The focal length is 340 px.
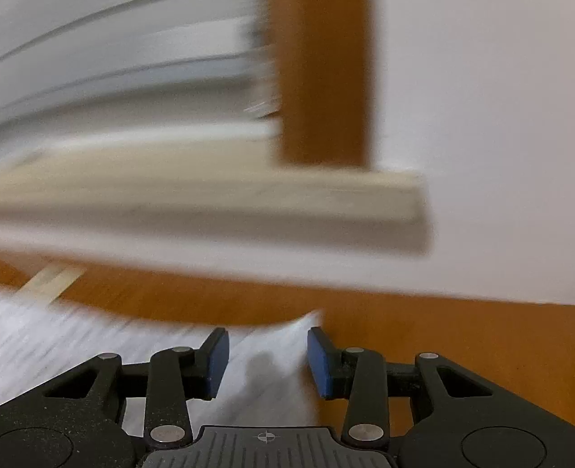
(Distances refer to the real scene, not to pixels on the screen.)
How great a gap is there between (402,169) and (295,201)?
0.092 metres

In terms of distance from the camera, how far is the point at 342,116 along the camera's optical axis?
0.234 m

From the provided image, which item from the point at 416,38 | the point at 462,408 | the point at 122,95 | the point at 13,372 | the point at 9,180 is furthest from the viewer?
the point at 122,95

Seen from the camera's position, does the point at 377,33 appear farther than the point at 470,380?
Yes

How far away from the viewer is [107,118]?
35.9 centimetres

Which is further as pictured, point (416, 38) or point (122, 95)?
point (122, 95)

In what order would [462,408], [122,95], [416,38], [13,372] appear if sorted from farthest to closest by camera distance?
[122,95]
[416,38]
[13,372]
[462,408]

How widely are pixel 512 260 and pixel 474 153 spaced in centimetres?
11.6

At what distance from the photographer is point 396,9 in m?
0.205

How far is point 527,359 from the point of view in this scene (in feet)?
0.667

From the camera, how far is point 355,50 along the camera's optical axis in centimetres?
21.2

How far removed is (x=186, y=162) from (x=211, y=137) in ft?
0.333

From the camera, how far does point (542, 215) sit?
0.255 m

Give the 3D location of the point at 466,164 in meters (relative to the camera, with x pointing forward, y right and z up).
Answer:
(0.251, 0.151, 0.061)

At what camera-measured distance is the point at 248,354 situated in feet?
0.648

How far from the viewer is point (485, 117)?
0.232 meters

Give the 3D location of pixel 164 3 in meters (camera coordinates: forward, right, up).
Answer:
(0.274, -0.122, 0.243)

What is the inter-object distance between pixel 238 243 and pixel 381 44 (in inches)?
8.37

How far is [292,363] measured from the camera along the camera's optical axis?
0.198 m

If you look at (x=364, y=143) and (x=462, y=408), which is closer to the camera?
(x=462, y=408)

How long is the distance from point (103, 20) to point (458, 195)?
40.8cm

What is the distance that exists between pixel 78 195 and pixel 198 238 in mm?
123

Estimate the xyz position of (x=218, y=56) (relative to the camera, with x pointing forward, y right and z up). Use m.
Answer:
(0.296, -0.065, 0.177)
